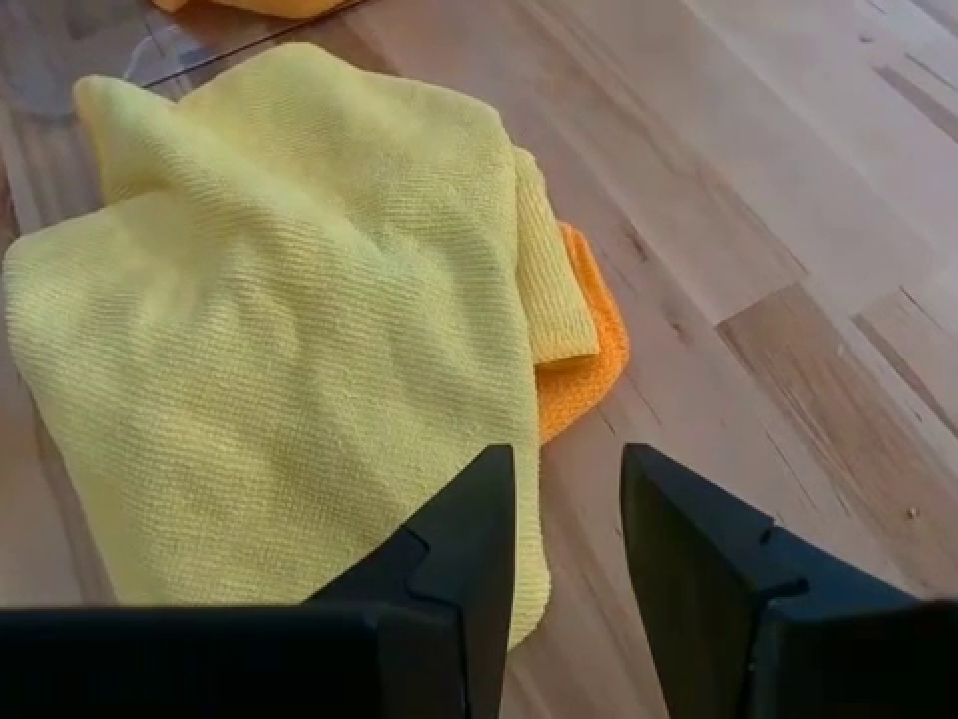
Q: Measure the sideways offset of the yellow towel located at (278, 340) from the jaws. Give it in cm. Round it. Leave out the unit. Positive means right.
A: -8
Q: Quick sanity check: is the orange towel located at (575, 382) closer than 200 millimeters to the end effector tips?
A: yes
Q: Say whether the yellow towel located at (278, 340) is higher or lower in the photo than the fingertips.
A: higher
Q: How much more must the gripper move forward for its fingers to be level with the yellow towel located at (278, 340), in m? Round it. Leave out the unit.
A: 0.07
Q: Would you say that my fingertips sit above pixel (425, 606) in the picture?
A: yes
